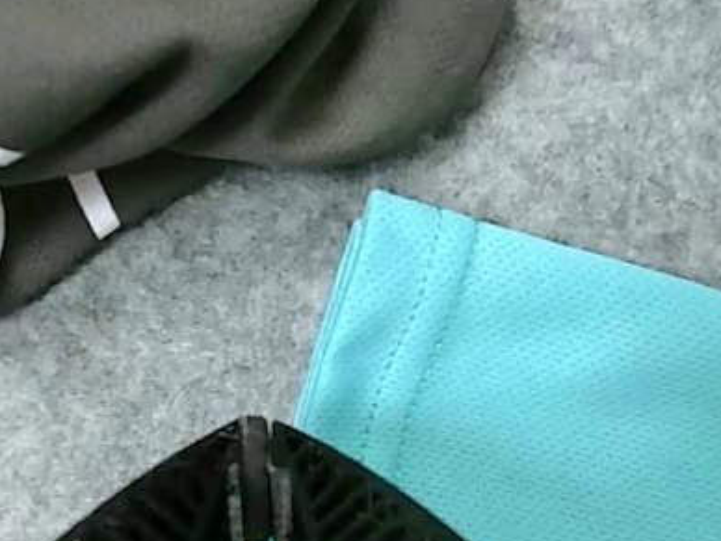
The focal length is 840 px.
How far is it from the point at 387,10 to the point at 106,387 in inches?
3.13

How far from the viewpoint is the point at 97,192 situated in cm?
14.2

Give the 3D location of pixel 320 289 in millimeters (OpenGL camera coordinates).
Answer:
(-7, -3, -152)

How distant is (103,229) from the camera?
144 millimetres

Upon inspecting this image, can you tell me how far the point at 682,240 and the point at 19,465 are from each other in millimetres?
125

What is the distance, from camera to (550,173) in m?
0.16

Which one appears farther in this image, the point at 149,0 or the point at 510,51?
the point at 510,51

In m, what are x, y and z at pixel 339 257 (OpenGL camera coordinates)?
(-0.004, 0.002, -0.153)

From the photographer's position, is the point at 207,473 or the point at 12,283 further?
the point at 12,283

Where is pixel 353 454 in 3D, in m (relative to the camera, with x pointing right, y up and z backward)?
(-0.001, -0.031, -0.140)

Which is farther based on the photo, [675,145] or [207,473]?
[675,145]

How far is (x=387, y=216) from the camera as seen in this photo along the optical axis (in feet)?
0.46

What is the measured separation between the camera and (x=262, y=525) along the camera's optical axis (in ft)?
0.38

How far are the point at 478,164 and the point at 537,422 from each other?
4.7 centimetres

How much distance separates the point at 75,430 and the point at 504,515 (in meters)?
0.08

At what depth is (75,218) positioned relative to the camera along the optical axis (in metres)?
0.14

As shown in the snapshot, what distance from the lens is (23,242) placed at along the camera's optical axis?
143mm

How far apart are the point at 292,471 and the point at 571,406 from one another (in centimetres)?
5.3

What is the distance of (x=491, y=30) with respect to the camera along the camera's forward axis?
13.8cm

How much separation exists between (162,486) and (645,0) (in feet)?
0.40

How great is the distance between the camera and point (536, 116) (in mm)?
158
